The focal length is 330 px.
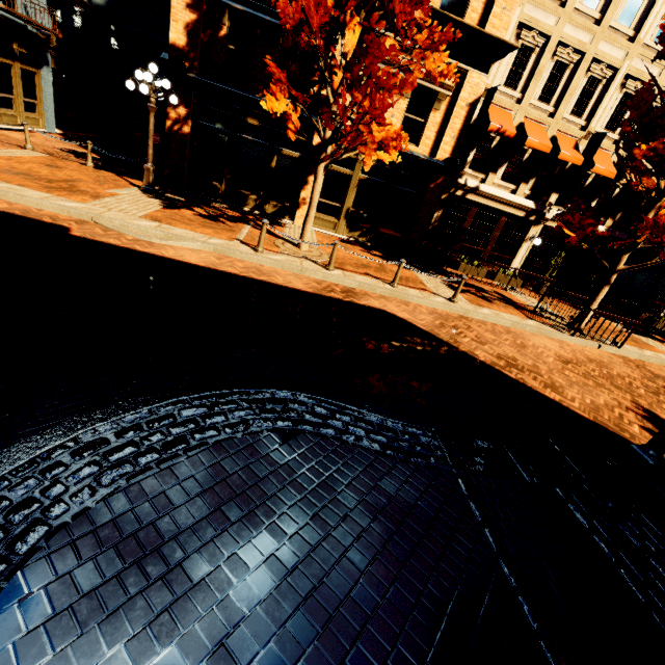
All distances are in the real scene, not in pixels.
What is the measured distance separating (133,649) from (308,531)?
4.14 ft

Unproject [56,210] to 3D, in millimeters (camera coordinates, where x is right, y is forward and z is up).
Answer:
(-6339, 7641, 2806)

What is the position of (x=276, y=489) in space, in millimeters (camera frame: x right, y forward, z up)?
(-508, 3041, -1440)

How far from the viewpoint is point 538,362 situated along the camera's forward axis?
818 centimetres

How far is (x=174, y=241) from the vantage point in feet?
26.1

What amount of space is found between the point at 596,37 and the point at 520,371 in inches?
556

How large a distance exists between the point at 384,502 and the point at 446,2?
15.9 metres

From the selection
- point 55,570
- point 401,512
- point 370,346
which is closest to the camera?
point 55,570

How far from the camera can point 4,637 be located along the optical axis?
5.92ft

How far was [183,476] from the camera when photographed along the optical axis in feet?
9.52

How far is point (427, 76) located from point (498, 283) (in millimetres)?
10633

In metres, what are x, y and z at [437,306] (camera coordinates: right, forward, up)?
(3.07, 9.67, 0.77)

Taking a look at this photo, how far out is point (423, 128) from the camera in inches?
520

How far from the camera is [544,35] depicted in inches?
488

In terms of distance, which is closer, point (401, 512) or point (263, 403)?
point (401, 512)

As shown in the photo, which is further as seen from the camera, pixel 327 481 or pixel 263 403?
pixel 263 403

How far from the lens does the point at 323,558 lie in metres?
2.54

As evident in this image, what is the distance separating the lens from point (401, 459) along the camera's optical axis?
3.67 m

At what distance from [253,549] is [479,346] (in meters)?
6.94

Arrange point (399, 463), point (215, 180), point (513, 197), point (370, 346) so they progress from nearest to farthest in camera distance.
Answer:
point (399, 463) < point (370, 346) < point (215, 180) < point (513, 197)

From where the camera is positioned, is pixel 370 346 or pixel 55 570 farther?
pixel 370 346

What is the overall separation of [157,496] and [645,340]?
725 inches

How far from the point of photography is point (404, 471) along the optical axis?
11.7ft
